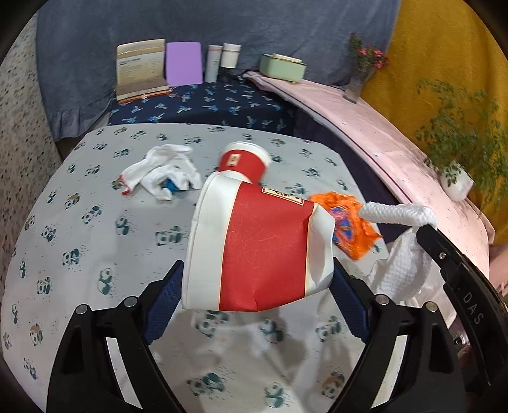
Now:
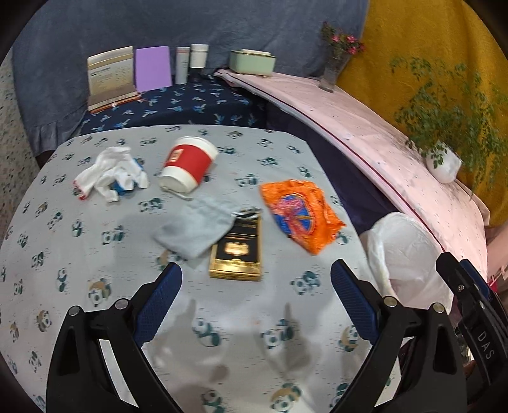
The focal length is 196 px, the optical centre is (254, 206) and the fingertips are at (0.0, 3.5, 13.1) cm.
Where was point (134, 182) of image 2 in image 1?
[188, 182]
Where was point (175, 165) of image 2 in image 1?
[235, 170]
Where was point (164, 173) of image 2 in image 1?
[224, 177]
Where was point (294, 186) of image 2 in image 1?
[339, 199]
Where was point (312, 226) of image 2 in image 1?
[353, 235]
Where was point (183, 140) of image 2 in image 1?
[238, 145]
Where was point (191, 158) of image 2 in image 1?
[249, 164]
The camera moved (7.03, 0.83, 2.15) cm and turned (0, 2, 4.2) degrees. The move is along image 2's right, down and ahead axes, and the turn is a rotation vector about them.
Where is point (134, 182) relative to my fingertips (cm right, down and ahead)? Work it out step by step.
In image 1: (188, 182)
Lens distortion: too large to triangulate
Estimated depth ≈ 25.5 cm
Right of the camera ≈ -18.3 cm
Down from the camera ≈ -3.6 cm
Offset = (right, down, depth) − fingertips = (-18.3, -3.6, 25.5) − (0.0, 3.5, 13.1) = (-18.3, -7.1, 12.4) cm
If I closed now, would that point be between the fingertips? no
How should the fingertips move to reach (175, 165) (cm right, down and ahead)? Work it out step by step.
In image 1: (235, 170)
Lens distortion: too large to triangulate
Estimated depth ≈ 25.5 cm
Right of the camera ≈ -11.1 cm
Down from the camera ≈ -5.8 cm
Offset = (right, down, depth) − fingertips = (-11.1, -5.8, 25.5) − (0.0, 3.5, 13.1) = (-11.1, -9.3, 12.4) cm
If I closed now, would that point be between the fingertips? no
